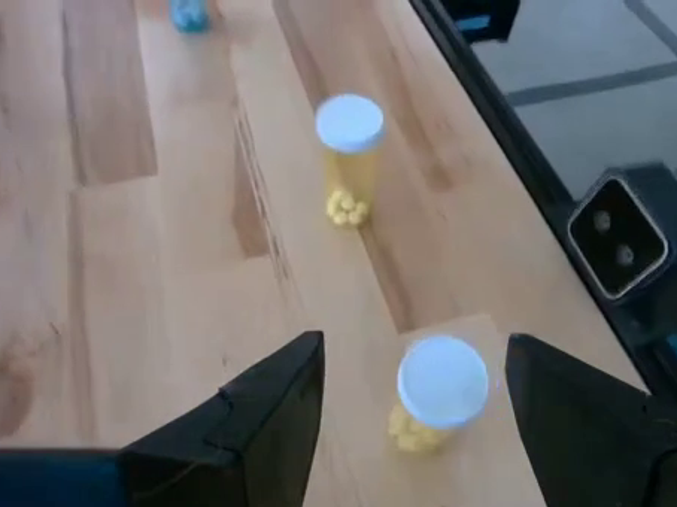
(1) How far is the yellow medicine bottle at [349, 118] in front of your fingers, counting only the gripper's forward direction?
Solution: ~104 millimetres.
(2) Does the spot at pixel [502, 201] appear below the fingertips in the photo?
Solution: No.
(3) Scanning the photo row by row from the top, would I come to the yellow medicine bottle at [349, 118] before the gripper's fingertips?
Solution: Yes.
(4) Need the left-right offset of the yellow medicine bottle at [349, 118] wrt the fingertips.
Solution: Left: 23 millimetres.
